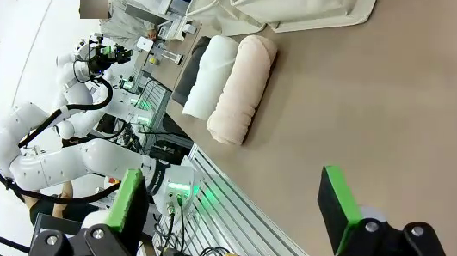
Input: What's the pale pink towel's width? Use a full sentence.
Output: The real-world width of the pale pink towel is close to 7.2 centimeters.
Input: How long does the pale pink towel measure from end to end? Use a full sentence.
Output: Measured along its longest side, the pale pink towel is about 21.5 centimeters.
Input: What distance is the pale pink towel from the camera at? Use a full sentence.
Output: The camera sees the pale pink towel at a depth of 56.8 centimeters.
